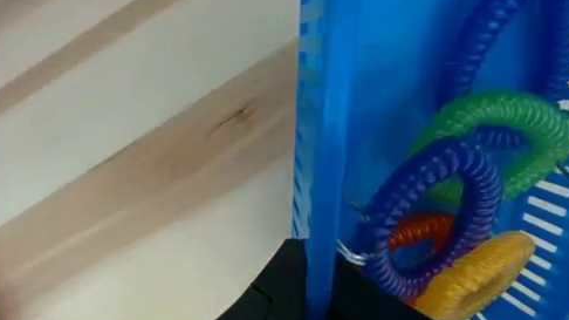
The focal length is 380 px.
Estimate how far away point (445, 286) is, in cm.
12.6
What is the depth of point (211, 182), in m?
0.170
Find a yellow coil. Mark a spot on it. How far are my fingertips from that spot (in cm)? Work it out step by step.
Where the fingertips would meet: at (304, 255), depth ≈ 10.9 cm
Yellow coil: at (471, 283), depth ≈ 12.5 cm
Ahead = object depth - fingertip depth = 12.5 - 10.9 = 1.6 cm
Right of the fingertips ≈ 5.6 cm
Down from the fingertips ≈ 1.2 cm
Distance = √(ahead² + right² + down²) = √(1.6² + 5.6² + 1.2²) = 5.9 cm
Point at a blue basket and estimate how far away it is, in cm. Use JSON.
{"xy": [382, 22], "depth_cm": 15.0}
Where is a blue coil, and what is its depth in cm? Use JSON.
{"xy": [452, 157], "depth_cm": 12.7}
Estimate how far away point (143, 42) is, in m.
0.153
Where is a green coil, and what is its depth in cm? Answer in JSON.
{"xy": [518, 110], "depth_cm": 13.4}
